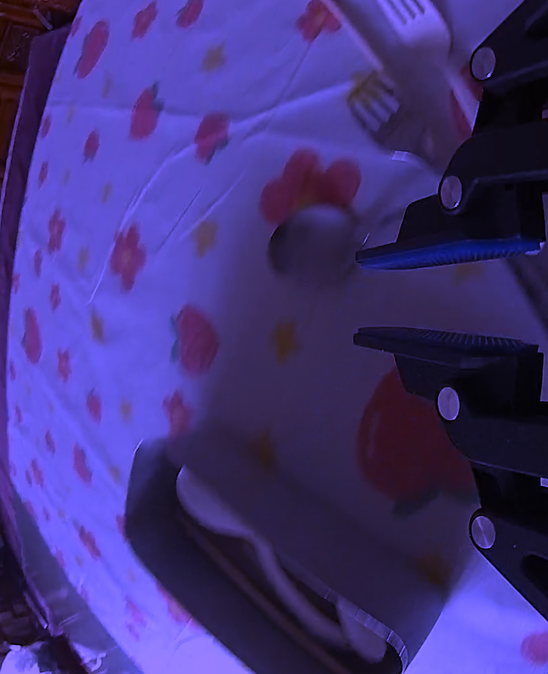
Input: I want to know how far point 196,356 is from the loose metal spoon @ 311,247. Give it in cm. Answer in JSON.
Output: {"value_cm": 12.1}
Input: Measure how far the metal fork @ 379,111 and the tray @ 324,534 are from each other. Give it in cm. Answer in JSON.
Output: {"value_cm": 22.2}
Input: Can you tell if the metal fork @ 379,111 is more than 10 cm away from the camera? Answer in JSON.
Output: {"value": true}
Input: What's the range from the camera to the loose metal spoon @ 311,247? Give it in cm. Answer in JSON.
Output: {"value_cm": 21.8}
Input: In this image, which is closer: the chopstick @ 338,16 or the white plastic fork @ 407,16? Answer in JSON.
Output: {"value": "white plastic fork"}
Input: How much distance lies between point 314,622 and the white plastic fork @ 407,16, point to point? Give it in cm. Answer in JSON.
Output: {"value_cm": 34.6}
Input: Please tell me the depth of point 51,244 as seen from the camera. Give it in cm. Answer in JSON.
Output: {"value_cm": 44.3}
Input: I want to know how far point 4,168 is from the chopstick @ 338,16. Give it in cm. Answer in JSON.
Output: {"value_cm": 112.2}
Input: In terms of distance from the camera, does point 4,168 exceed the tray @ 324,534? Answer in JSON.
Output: {"value": true}
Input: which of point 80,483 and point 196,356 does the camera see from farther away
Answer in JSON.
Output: {"value": "point 80,483"}
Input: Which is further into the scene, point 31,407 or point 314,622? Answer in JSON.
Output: {"value": "point 31,407"}
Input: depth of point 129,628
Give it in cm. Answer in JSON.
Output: {"value_cm": 44.7}
